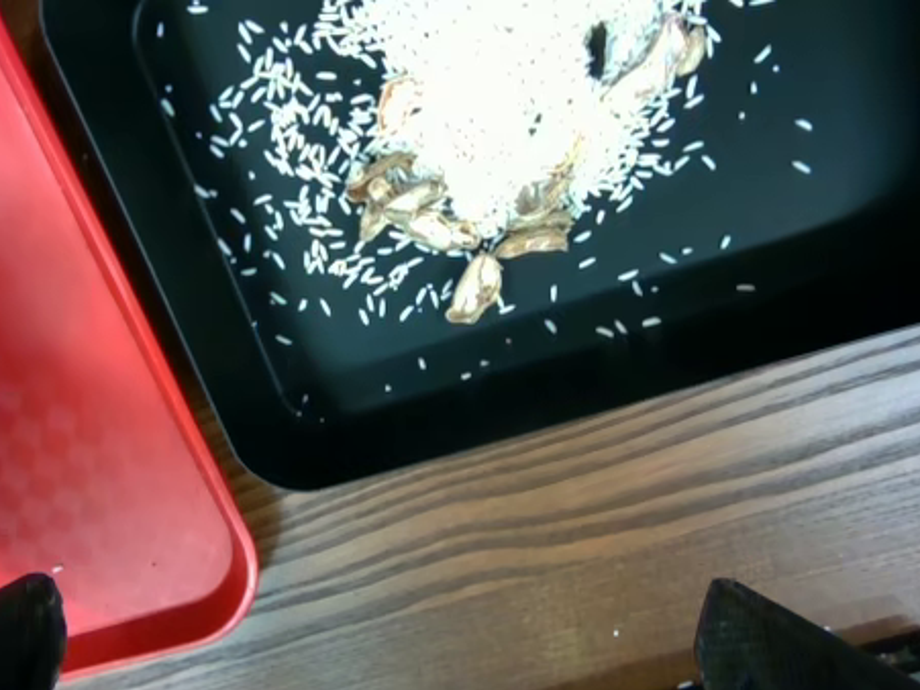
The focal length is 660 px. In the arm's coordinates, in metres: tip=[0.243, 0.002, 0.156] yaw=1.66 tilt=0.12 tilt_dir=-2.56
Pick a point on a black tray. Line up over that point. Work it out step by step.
Black tray: at (886, 241)
Where the gripper would land: (406, 321)
Error right in the image ≈ 0.165 m
Error up in the image ≈ 0.032 m
Image right, in the arm's axes = (cos(yaw), sin(yaw)) = (cos(1.66), sin(1.66)) = (-0.089, 0.996)
Image up, in the arm's axes = (-sin(yaw), cos(yaw)) = (-0.996, -0.089)
Move = error right × image right + error up × image up = 0.165 × (-0.089, 0.996) + 0.032 × (-0.996, -0.089) = (-0.047, 0.161) m
New position = tip + move = (0.243, 0.002) + (-0.047, 0.161) = (0.196, 0.163) m
Length of the move = √((-0.047)² + 0.161²) = 0.168 m
Lined up already (within 0.02 m)? 0.168 ≥ 0.02, so no
